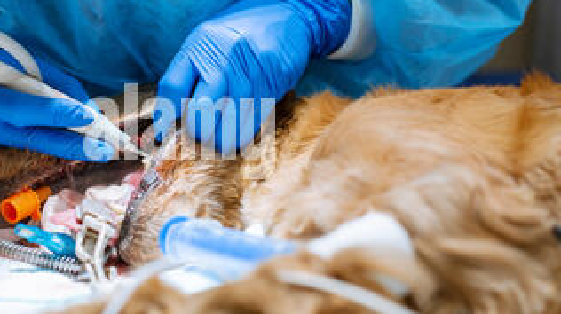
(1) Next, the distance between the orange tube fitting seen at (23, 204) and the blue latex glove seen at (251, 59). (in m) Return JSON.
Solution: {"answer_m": 0.18}
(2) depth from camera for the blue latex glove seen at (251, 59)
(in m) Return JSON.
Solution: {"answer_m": 0.62}
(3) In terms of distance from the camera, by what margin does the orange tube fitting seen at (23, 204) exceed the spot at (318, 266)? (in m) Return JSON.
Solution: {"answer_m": 0.22}
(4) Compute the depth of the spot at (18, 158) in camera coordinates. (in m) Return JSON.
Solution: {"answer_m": 0.67}
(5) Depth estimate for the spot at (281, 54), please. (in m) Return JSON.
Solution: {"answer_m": 0.63}
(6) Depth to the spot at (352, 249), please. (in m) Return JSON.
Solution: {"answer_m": 0.41}
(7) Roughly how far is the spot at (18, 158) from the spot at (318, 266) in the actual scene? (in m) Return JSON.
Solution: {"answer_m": 0.32}
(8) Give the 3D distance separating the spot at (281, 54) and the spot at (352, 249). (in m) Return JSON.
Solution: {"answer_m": 0.25}
